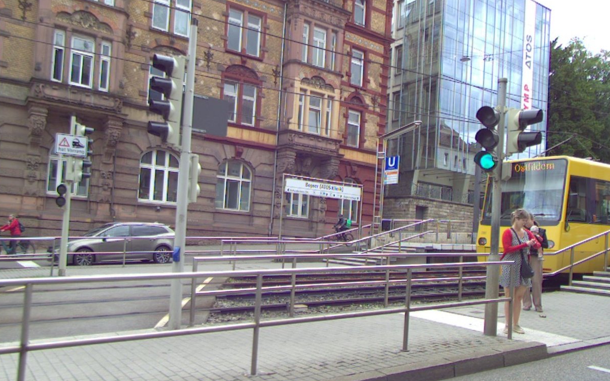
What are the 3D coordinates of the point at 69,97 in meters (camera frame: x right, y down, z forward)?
(-9.96, -3.78, 20.57)

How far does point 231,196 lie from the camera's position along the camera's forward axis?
2734cm

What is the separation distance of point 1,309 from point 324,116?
23993mm

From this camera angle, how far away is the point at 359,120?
1259 inches

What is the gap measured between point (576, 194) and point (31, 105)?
19617 mm

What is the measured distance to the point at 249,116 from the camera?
33.0 meters

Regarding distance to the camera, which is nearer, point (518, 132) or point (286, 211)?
point (518, 132)

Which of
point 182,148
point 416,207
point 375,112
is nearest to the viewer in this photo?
point 182,148

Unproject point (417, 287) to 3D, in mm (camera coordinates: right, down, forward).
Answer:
(2821, 2357, 12747)

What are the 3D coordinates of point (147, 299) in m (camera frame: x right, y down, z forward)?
(-2.70, 1.78, 8.29)

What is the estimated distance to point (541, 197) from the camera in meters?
14.6

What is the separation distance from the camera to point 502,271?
713cm

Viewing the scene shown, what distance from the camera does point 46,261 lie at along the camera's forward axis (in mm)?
15408

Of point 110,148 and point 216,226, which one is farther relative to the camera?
point 216,226

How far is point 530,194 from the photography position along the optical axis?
56.9ft

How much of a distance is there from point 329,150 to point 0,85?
16617mm

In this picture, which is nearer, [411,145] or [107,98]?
[107,98]

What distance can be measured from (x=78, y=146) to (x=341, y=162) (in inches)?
797

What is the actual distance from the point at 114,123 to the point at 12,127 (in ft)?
13.6

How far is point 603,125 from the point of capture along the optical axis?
149 ft

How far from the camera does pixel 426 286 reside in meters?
13.1

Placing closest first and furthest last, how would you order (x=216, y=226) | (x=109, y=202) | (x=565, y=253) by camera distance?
(x=565, y=253)
(x=109, y=202)
(x=216, y=226)

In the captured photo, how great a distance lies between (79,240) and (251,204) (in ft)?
40.3
